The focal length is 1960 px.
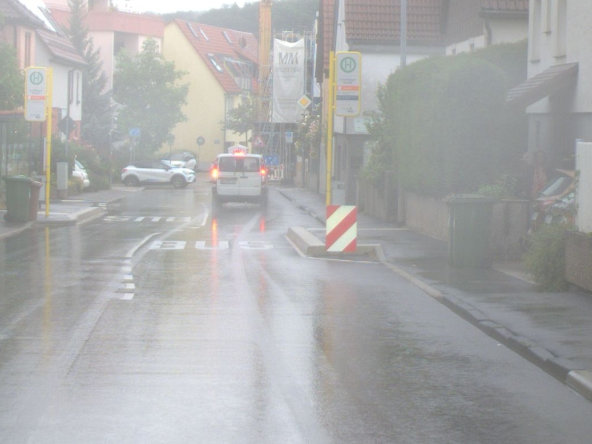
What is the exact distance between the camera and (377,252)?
31925 millimetres

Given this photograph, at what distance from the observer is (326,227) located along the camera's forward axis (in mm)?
31840

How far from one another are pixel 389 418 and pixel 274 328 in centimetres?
236

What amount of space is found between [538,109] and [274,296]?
19.6 feet

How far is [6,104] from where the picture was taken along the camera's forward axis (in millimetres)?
60361

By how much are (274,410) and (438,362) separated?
2.74 meters

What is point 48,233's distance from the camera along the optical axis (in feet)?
152

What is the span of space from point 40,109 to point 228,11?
20.3m

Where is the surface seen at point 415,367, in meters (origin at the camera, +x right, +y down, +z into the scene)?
(1.94, 2.34, 31.68)

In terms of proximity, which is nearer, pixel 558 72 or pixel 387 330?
pixel 387 330

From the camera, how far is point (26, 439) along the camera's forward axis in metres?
10.5

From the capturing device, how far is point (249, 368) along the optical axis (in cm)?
3173

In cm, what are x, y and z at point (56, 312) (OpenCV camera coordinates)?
(-600, 225, 4887)

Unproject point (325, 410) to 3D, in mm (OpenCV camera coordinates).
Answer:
(479, 3032, 31739)

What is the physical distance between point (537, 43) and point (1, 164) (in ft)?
49.0

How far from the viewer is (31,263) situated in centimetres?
4596

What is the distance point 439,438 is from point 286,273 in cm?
362

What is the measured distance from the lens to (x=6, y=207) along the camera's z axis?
163 feet

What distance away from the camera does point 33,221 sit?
4589 centimetres

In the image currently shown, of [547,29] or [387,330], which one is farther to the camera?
[547,29]
